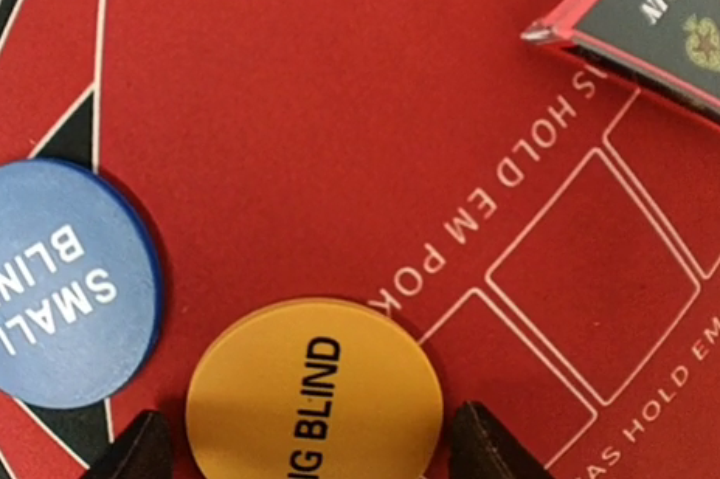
Question: If the blue disc is dragged toward the all-in triangle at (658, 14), which side of the blue disc leads, right or left?
Answer: right

Question: To get the blue disc more centred, should the arm rotate the camera a bit left?
Answer: yes

Question: Moving your eyes downward from the top of the picture, which do you hit first: the blue disc or the all-in triangle?
Answer: the all-in triangle

